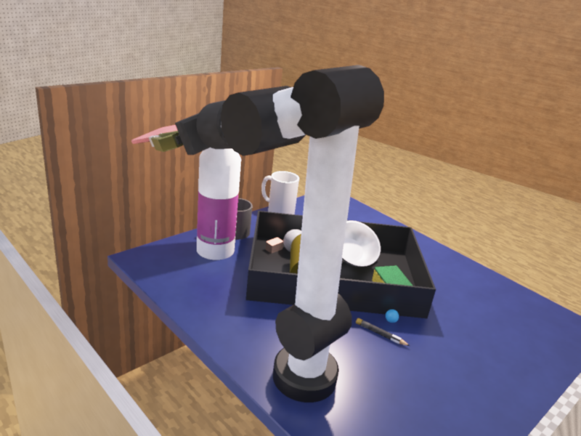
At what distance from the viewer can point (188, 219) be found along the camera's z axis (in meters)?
1.652

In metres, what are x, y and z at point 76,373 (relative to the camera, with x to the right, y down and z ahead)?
(-0.294, 0.214, 0.708)

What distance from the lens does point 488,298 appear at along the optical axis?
1167 millimetres

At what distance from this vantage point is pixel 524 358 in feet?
3.275

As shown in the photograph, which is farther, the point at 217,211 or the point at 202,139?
the point at 217,211

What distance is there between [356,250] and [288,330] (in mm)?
441

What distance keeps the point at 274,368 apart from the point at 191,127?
0.415m

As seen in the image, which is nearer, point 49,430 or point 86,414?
point 86,414

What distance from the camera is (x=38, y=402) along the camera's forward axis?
3.120 ft

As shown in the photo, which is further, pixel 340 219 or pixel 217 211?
pixel 217 211

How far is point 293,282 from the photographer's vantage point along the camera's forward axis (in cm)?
103.8

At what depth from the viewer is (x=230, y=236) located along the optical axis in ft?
3.844

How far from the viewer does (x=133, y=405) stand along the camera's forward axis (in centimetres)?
61.6

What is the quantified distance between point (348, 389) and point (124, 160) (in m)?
0.885

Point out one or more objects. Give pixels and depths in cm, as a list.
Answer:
- bottle (217, 203): 111.2 cm
- block (274, 245): 122.0 cm
- bowl (360, 245): 121.6 cm
- mug (282, 192): 134.5 cm

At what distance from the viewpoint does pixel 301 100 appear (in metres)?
0.659

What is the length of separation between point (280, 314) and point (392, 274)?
1.310 feet

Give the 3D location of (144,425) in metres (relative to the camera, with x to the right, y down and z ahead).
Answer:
(-0.168, 0.239, 0.594)
